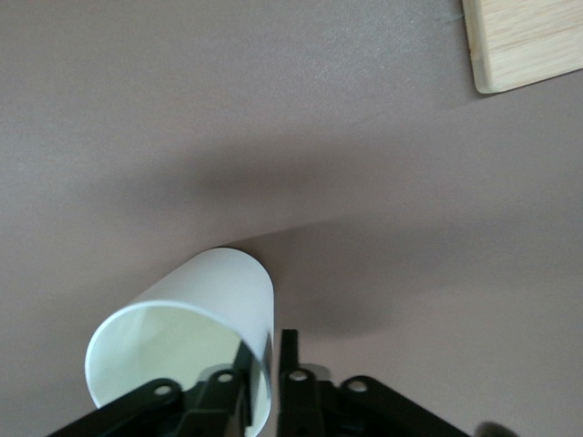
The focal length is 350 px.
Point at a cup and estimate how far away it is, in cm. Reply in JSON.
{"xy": [180, 331], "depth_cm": 19.2}
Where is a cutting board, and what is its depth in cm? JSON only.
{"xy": [525, 41], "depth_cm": 15.7}
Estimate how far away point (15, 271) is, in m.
0.23
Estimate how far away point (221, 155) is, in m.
0.19
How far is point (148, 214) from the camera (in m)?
0.21
